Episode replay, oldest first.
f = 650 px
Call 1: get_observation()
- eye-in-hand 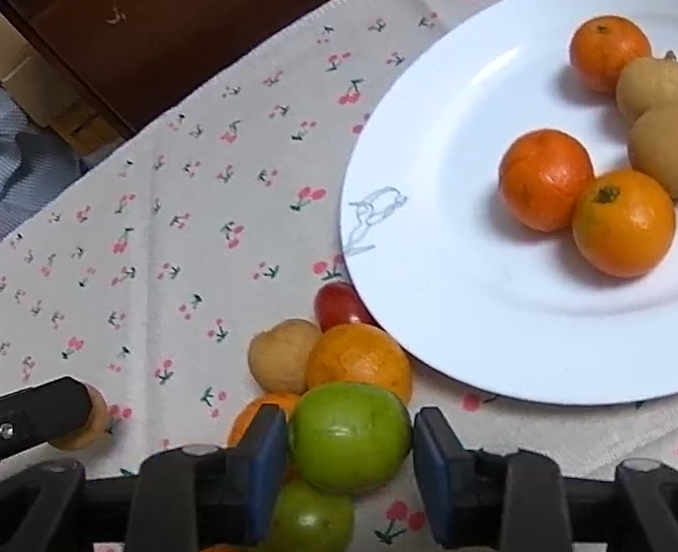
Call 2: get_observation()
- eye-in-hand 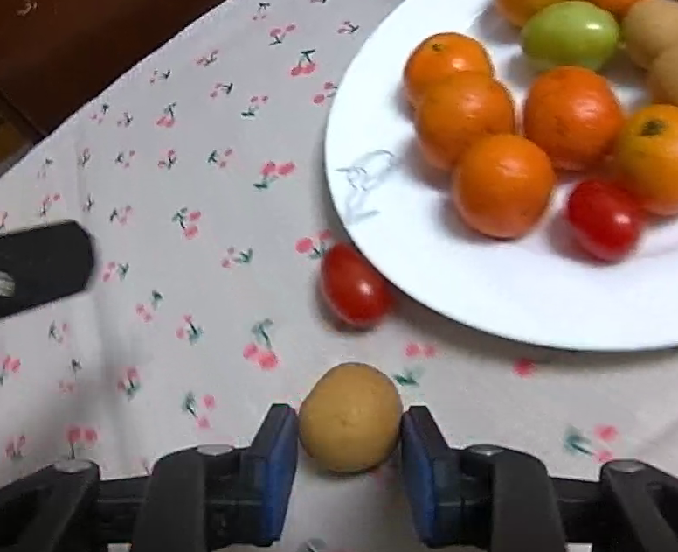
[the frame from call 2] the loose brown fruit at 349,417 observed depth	14.3 cm.
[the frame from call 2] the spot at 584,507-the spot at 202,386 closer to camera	The spot at 584,507.
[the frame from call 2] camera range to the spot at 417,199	20.7 cm.
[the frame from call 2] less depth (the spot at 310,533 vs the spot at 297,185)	The spot at 310,533.
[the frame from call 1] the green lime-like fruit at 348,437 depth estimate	14.0 cm.
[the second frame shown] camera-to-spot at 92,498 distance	8.6 cm.
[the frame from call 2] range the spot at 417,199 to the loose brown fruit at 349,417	8.9 cm.
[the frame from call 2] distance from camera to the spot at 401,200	20.8 cm.
